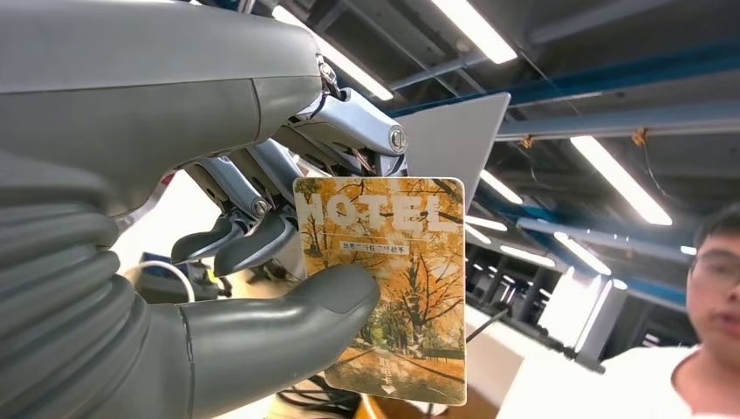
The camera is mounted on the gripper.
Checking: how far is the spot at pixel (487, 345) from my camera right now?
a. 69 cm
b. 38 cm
b. 38 cm
